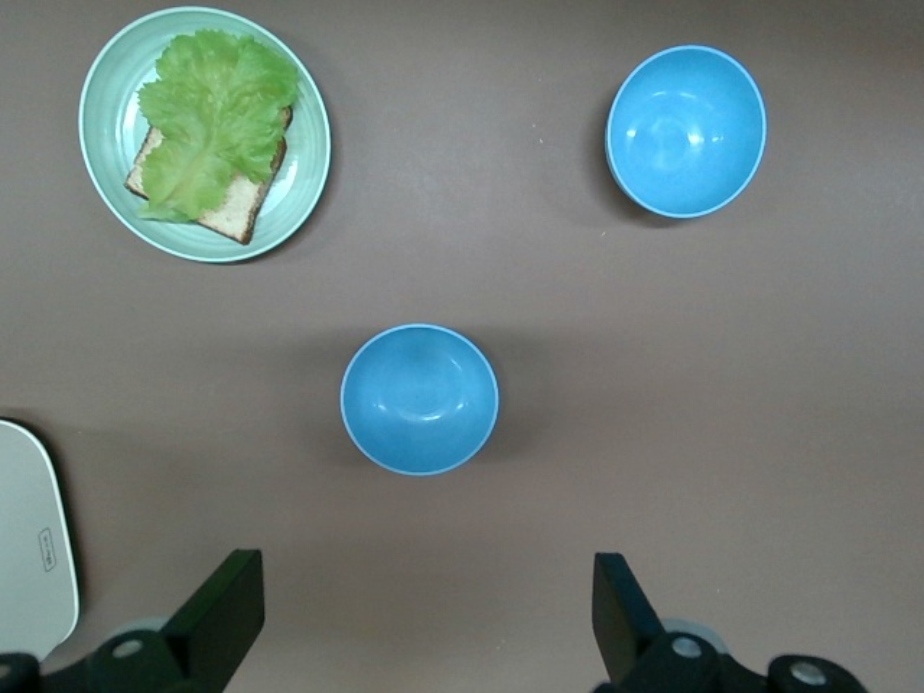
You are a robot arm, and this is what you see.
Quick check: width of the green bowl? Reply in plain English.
I'd estimate 20.5 centimeters.

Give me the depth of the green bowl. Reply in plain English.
Close to 45.7 centimeters.

